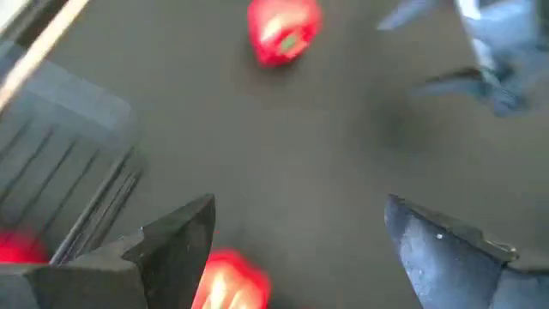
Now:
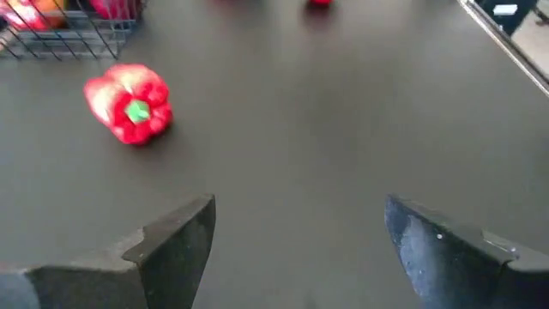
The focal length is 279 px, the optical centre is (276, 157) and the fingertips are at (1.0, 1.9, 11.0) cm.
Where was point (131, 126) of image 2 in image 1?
[278, 52]
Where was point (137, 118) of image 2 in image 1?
[284, 48]
